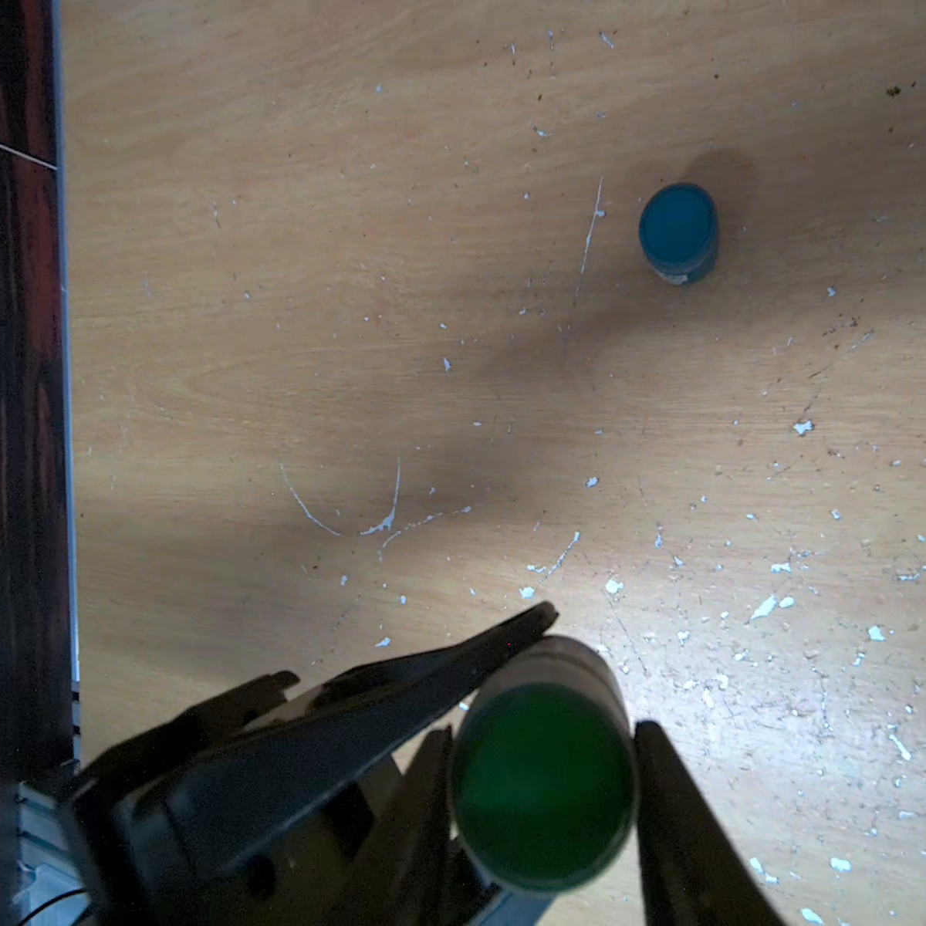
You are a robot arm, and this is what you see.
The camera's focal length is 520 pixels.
Q1. is the small cylindrical paint jar near x=680, y=220 more right than the gripper fingers
True or false?
A1. true

Q2. you need to point at the small cylindrical paint jar near x=680, y=220 - up or down in your camera picture? Use a full sentence.
A2. For the jaws to point directly at the small cylindrical paint jar near x=680, y=220, the camera frame direction is up.

Q3. Guess how far the small cylindrical paint jar near x=680, y=220 is from the lens. A rough figure will do. Use a full sentence.
A3. From the lens, the small cylindrical paint jar near x=680, y=220 is about 9 inches away.

